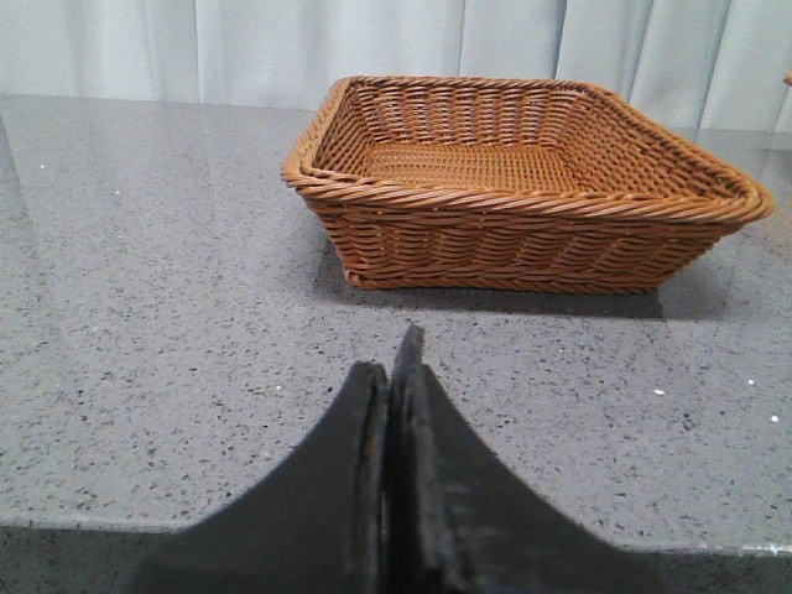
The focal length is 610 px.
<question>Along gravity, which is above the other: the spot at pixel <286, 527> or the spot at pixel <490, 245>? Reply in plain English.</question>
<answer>The spot at pixel <286, 527> is higher.</answer>
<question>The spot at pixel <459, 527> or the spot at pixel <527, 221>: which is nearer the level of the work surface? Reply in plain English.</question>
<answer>The spot at pixel <527, 221> is lower.</answer>
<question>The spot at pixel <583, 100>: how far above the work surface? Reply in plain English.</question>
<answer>Its height is 5.8 cm.</answer>
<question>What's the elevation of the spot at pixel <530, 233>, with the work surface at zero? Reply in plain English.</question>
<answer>Its height is 4.6 cm.</answer>
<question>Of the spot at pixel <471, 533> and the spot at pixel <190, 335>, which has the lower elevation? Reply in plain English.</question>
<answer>It's the spot at pixel <190, 335>.</answer>
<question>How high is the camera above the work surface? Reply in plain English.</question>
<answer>It's 15.3 cm up.</answer>
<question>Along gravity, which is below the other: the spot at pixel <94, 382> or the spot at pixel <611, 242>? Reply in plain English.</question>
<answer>It's the spot at pixel <94, 382>.</answer>
